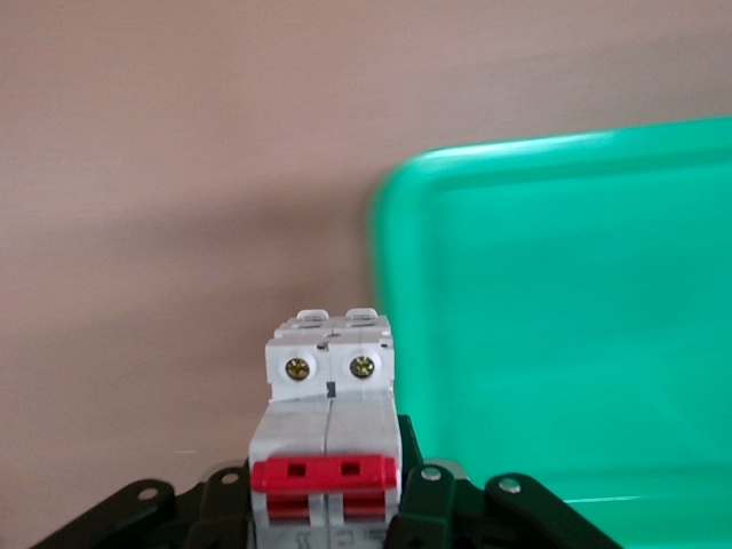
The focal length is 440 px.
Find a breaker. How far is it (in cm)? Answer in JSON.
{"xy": [326, 440], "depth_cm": 11.2}
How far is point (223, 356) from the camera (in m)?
0.284
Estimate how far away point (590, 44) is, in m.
0.229
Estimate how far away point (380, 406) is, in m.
0.126
